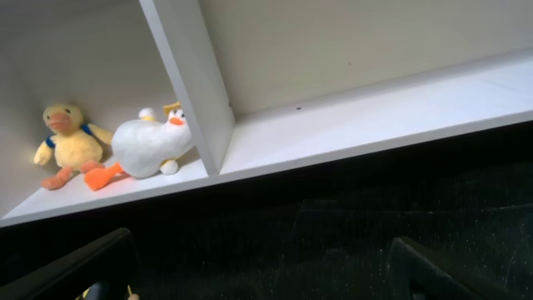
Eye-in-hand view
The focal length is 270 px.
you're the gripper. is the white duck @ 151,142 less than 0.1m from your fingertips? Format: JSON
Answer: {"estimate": false}
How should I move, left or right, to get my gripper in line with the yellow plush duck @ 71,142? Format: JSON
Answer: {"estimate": "left"}
